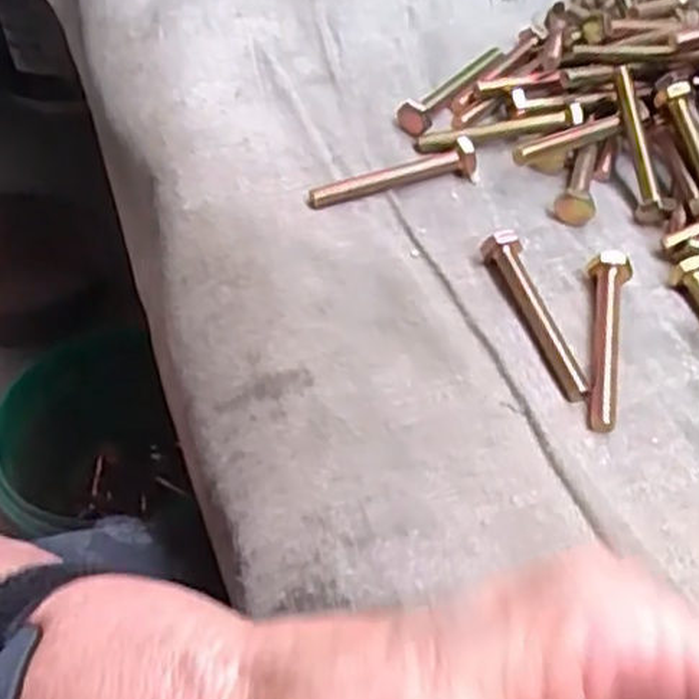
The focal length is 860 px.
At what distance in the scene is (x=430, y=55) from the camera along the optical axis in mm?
374

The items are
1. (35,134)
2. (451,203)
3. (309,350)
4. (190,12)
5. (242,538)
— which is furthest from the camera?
(35,134)

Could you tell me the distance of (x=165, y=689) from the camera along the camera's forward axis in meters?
0.17

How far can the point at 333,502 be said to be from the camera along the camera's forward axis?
24.2 centimetres

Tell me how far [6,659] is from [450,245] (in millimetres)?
190

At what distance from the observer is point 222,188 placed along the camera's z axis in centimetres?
31.8

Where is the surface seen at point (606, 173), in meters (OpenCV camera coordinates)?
(0.103, -0.070, 0.336)

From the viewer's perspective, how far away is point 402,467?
0.25m

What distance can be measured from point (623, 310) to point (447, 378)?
0.228ft

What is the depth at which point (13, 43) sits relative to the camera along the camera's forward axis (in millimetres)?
1128

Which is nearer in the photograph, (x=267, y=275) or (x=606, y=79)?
(x=267, y=275)

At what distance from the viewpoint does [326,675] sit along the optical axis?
149mm

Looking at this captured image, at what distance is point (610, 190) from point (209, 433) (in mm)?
183

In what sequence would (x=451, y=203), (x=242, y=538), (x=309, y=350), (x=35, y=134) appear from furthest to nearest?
(x=35, y=134) → (x=451, y=203) → (x=309, y=350) → (x=242, y=538)

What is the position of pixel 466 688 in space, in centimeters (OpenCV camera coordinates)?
(1.9, 5.3, 14.0)

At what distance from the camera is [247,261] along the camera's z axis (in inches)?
11.72

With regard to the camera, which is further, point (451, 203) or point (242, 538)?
point (451, 203)

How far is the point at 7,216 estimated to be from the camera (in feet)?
3.09

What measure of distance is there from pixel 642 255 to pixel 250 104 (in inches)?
6.72

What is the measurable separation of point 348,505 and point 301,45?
228 millimetres

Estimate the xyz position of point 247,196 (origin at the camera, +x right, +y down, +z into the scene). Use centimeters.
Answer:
(-3.8, -5.6, 31.6)

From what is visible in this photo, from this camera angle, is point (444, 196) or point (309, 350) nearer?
point (309, 350)
